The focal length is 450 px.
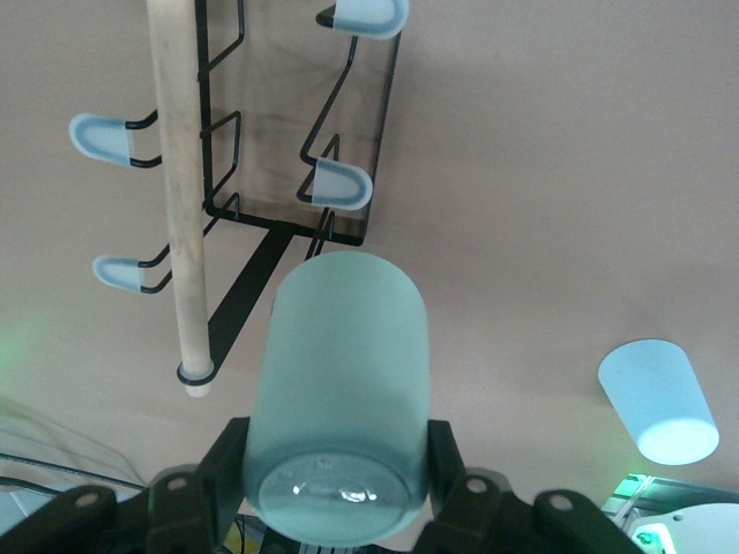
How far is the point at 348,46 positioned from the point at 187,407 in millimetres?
442

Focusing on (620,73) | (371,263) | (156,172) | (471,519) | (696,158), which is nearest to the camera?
(471,519)

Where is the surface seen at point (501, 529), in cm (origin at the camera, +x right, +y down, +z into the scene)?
(3.0, 5.9, 10.4)

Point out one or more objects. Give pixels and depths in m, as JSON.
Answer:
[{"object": "light blue cup", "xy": [658, 399], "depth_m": 0.354}, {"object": "holder", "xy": [283, 236], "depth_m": 0.354}]

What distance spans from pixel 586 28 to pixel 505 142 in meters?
0.081

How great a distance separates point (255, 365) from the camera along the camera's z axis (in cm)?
47.6

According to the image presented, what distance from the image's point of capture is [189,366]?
8.71 inches

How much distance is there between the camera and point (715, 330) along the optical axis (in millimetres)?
380

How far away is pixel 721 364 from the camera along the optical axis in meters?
0.399

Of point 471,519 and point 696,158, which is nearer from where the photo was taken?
point 471,519

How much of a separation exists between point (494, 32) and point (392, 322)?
0.214 metres

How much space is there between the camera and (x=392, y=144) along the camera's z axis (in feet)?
1.066

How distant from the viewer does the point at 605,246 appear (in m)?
0.348

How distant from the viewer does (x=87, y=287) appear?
0.443 m

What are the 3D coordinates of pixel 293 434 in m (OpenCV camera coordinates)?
(-0.023, 0.045, 0.129)

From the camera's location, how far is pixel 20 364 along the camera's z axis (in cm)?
52.7

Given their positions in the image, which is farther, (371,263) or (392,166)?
(392,166)
